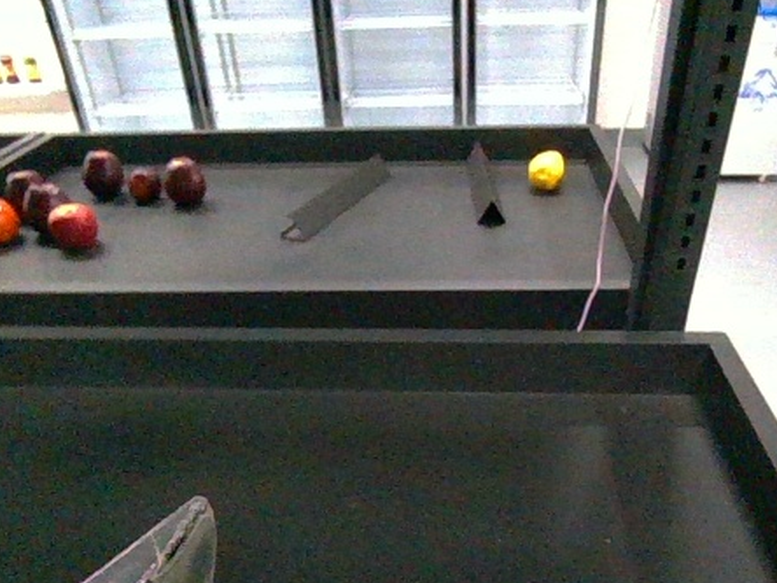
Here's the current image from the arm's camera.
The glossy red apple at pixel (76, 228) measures 0.08 meters across.
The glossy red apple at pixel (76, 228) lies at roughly 1.15 meters from the camera.
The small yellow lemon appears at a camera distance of 1.32 meters.
